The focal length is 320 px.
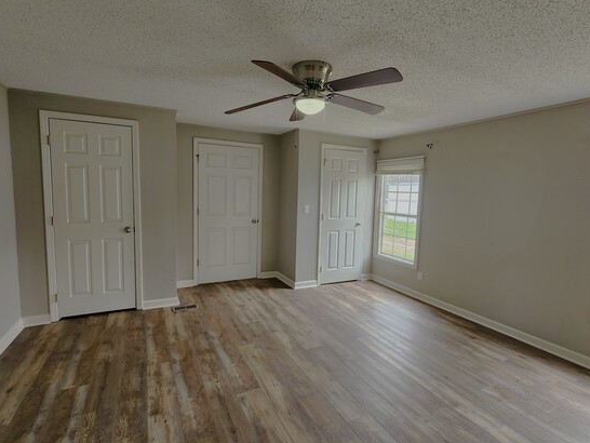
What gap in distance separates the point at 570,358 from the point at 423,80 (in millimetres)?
2785

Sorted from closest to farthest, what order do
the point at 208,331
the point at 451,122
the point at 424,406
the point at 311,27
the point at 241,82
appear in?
1. the point at 311,27
2. the point at 424,406
3. the point at 241,82
4. the point at 208,331
5. the point at 451,122

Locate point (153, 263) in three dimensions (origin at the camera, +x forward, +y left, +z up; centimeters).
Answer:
(364, 164, -49)

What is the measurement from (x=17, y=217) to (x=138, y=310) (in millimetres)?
1498

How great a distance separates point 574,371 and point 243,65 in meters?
3.63

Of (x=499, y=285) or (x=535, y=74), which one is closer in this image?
(x=535, y=74)

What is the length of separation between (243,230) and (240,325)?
1875 mm

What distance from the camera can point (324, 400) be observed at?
2186mm

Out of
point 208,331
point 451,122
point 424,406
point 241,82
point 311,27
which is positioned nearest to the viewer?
point 311,27

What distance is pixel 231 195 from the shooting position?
15.6 ft

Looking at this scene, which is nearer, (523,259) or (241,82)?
(241,82)

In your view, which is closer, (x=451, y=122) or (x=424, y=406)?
(x=424, y=406)

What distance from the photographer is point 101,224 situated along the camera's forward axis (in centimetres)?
335

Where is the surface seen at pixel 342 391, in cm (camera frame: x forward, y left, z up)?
(229, -34, -123)

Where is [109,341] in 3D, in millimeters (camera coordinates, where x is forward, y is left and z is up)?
(2859, 1705, -1107)

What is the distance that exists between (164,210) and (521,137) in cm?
389

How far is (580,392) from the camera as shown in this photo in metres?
2.41

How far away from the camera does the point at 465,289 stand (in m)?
3.84

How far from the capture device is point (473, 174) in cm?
374

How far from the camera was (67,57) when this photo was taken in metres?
2.17

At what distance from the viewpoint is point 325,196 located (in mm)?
4739

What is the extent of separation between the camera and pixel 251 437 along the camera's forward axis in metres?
1.83

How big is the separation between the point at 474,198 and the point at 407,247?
48.4 inches
